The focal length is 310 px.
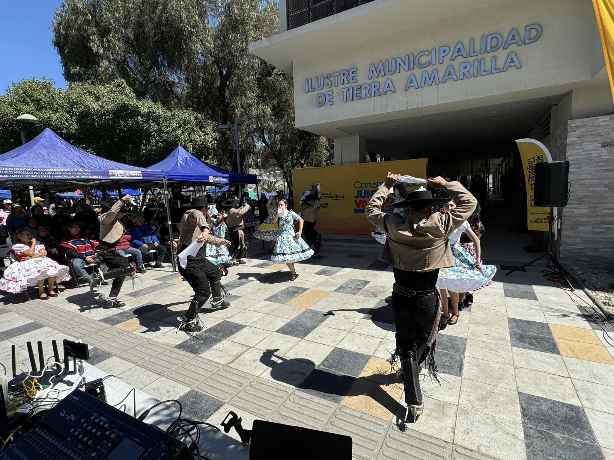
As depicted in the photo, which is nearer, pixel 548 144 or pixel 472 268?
pixel 472 268

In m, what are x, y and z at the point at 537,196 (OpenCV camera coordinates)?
(4.47, -0.65, 6.10)

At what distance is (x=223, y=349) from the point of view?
4082 mm

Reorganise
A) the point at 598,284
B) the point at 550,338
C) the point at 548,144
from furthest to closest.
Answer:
1. the point at 548,144
2. the point at 598,284
3. the point at 550,338

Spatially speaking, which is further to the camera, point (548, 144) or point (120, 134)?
point (120, 134)

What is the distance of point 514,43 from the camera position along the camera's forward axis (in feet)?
23.7

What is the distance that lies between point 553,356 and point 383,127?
9.31 metres

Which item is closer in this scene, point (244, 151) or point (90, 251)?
point (90, 251)

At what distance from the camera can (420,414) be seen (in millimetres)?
2777

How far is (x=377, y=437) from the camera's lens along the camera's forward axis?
2607mm

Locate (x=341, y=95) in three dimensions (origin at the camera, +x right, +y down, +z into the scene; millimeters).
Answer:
(1083, -4214, 9812)

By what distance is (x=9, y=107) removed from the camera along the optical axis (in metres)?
12.6

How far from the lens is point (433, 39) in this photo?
8133 mm

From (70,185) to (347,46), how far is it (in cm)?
1022

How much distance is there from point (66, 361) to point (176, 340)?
188 cm

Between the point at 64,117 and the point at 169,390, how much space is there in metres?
14.4

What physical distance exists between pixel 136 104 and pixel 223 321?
1270 cm

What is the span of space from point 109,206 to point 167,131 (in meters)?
9.22

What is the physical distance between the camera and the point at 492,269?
166 inches

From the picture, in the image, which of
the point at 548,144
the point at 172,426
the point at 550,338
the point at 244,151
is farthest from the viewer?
the point at 244,151

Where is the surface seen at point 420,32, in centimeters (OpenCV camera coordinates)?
(300, -521, 828)

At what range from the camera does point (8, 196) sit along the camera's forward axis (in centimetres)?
1897

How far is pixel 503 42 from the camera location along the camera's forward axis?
289 inches
